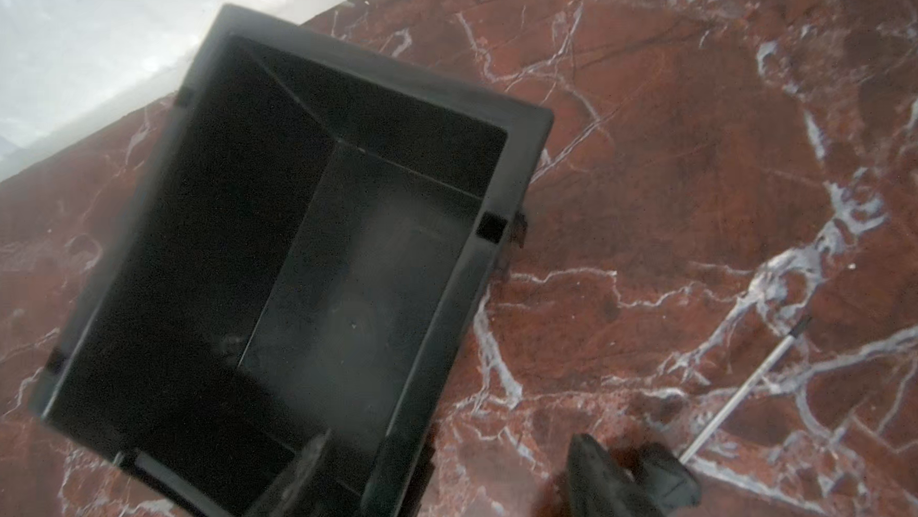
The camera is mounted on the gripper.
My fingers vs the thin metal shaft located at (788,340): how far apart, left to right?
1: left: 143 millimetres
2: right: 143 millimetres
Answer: 2
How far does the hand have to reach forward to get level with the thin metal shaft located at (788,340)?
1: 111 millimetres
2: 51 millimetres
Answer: 2
